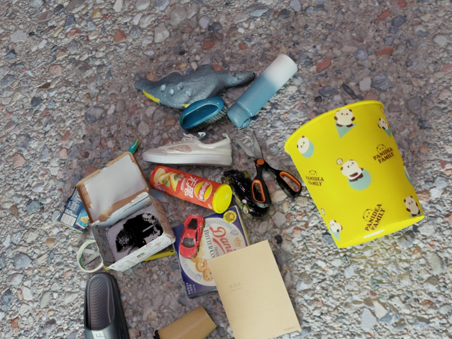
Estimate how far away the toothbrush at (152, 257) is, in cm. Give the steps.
Edges: (105, 270), (174, 250)
True span across the line of sight ~ 18.1 cm
Apparent span = sqrt((174 - 105)**2 + (270 - 250)**2) = 72 px
Focal length ~ 470 px
Distance = focal length * true span / apparent span = 470 * 18.1 / 72 = 118.2 cm
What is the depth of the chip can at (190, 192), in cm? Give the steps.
Edges: (151, 172), (230, 202)
True span across the line of sight ~ 21.4 cm
Apparent span = sqrt((230 - 151)**2 + (202 - 172)**2) = 85 px
Distance = focal length * true span / apparent span = 470 * 21.4 / 85 = 118.3 cm
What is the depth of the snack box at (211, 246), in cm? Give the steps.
Edges: (178, 262), (249, 239)
True span across the line of sight ~ 18.2 cm
Apparent span = sqrt((249 - 178)**2 + (262 - 239)**2) = 75 px
Distance = focal length * true span / apparent span = 470 * 18.2 / 75 = 114.1 cm
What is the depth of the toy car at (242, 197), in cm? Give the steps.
Edges: (229, 169), (262, 218)
True span across the line of sight ~ 14.5 cm
Apparent span = sqrt((262 - 229)**2 + (218 - 169)**2) = 59 px
Distance = focal length * true span / apparent span = 470 * 14.5 / 59 = 115.5 cm
